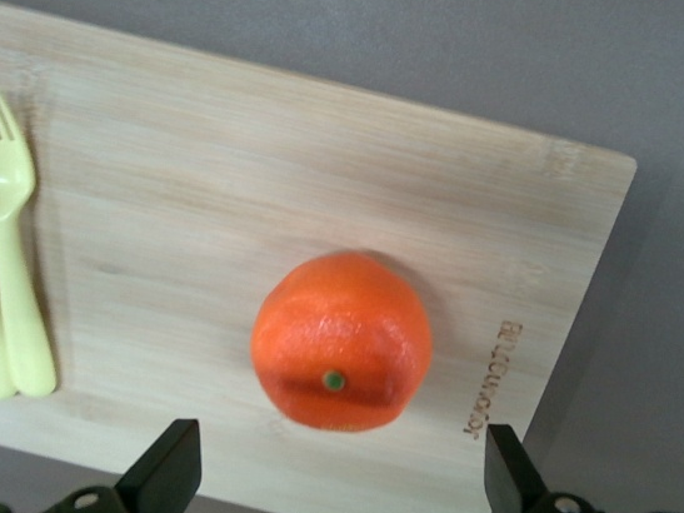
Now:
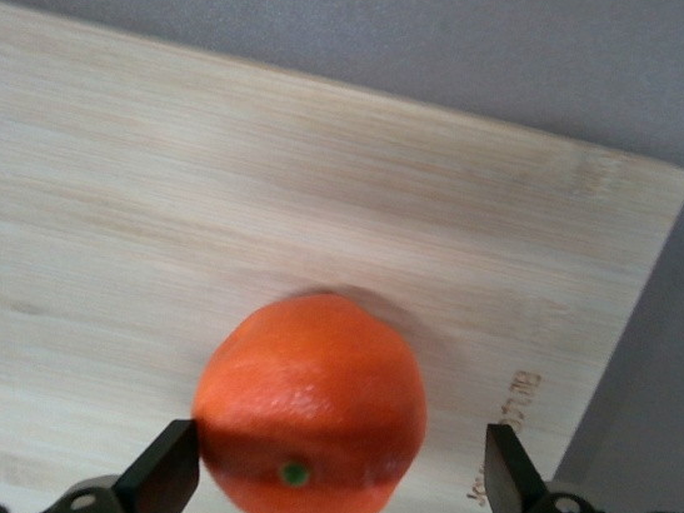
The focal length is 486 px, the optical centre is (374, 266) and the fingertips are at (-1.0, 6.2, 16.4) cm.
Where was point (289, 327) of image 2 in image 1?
[329, 272]
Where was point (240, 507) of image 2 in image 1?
[287, 415]
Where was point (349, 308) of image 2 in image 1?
[371, 264]
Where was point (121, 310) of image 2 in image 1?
[186, 271]
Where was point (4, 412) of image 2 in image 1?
[85, 357]
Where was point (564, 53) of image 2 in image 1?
[537, 67]
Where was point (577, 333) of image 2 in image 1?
[550, 289]
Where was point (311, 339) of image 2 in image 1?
[347, 281]
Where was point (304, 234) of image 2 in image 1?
[334, 208]
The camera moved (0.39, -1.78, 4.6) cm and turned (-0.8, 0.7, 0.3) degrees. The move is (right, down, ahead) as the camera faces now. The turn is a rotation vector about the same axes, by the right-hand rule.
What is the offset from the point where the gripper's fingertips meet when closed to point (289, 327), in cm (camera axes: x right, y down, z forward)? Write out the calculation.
Match in image 1: (329, 272)
Lens distortion: small
With the camera's turn undone = (329, 272) rotated by (0.8, -0.7, -0.3) degrees = (323, 265)
Shift in y = 265 − 327 = -62 px
Pixels from centre = 265 − 266 = -1 px
Depth = (focal length × move down − pixels from centre × move ahead) / shift = (486 × (-1.78) − (-1) × 4.6) / (-62) = (-865.08 − (-4.6)) / (-62) = -860.48 / (-62) = 13.9 cm
Right of the camera = (x − centre x) × depth / focal length = (289 − 374) × 13.9 / 486 = -2.4 cm
Down from the camera = (y − centre y) × depth / focal length = (327 − 266) × 13.9 / 486 = 1.7 cm
Offset = (right, down, depth) − fingertips = (-2.4, 1.7, 13.9) − (-1.0, 6.2, 16.4) = (-1.4, -4.5, -2.5) cm
Between the fingers? no
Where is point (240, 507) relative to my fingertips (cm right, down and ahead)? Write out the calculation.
Match in image 1: (287, 415)
Lens distortion: small
With the camera's turn undone = (287, 415) rotated by (0.8, -0.7, -0.3) degrees = (282, 408)
Shift in y = 408 − 507 = -99 px
Pixels from centre = 408 − 266 = 142 px
Depth = (focal length × move down − pixels from centre × move ahead) / shift = (486 × (-1.78) − 142 × 4.6) / (-99) = (-865.08 − 653.2) / (-99) = -1518.28 / (-99) = 15.3 cm
Right of the camera = (x − centre x) × depth / focal length = (240 − 374) × 15.3 / 486 = -4.2 cm
Down from the camera = (y − centre y) × depth / focal length = (507 − 266) × 15.3 / 486 = 7.6 cm
Offset = (right, down, depth) − fingertips = (-4.2, 7.6, 15.3) − (-1.0, 6.2, 16.4) = (-3.2, 1.4, -1.1) cm
Between the fingers? maybe
